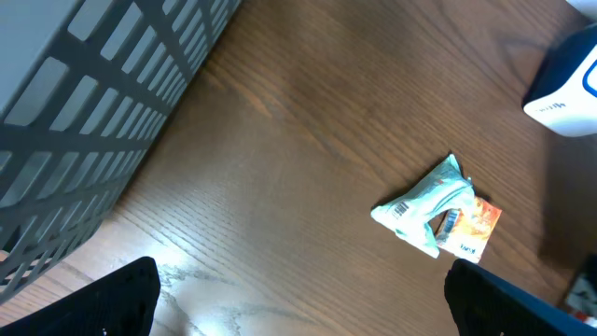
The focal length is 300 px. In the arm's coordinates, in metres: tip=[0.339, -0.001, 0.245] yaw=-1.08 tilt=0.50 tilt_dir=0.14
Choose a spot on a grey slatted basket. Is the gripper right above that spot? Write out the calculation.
Grey slatted basket: at (84, 115)
Spot straight below the gripper: (257, 199)
Gap right in the picture ≈ -0.093 m
Gap up in the picture ≈ 0.059 m
Picture right, in the arm's axes = (cos(yaw), sin(yaw)) = (cos(-1.08), sin(-1.08)) = (0.471, -0.882)
Picture up, in the arm's axes = (-sin(yaw), cos(yaw)) = (0.882, 0.471)
Move = gap right × picture right + gap up × picture up = -0.093 × (0.471, -0.882) + 0.059 × (0.882, 0.471) = (0.008, 0.110) m
Target = tip + move = (0.339, -0.001) + (0.008, 0.110) = (0.347, 0.109) m
Length of the move = √(0.008² + 0.110²) = 0.110 m
Lined up (within 0.02 m)? 0.110 ≥ 0.02, so no
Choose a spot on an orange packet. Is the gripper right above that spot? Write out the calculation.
Orange packet: at (463, 234)
Spot straight below the gripper: (257, 199)
Gap right in the picture ≈ 0.245 m
Gap up in the picture ≈ -0.040 m
Picture right, in the arm's axes = (cos(yaw), sin(yaw)) = (cos(-1.08), sin(-1.08)) = (0.471, -0.882)
Picture up, in the arm's axes = (-sin(yaw), cos(yaw)) = (0.882, 0.471)
Move = gap right × picture right + gap up × picture up = 0.245 × (0.471, -0.882) + (-0.040) × (0.882, 0.471) = (0.080, -0.235) m
Target = tip + move = (0.339, -0.001) + (0.080, -0.235) = (0.419, -0.236) m
Length of the move = √(0.080² + (-0.235)²) = 0.248 m
Lined up (within 0.02 m)? 0.248 ≥ 0.02, so no
